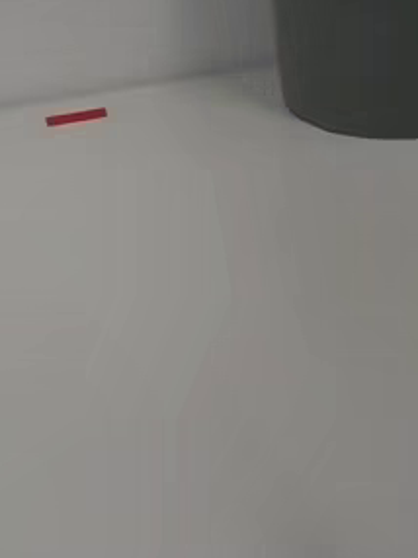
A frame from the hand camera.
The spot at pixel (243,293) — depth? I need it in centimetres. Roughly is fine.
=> Approx. 37 cm.
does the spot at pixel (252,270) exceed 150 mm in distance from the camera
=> Yes.
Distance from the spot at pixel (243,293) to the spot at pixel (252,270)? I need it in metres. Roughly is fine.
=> Approx. 0.02 m.
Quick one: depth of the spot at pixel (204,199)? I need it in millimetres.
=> Approx. 449 mm.
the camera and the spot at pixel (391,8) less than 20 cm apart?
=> No.
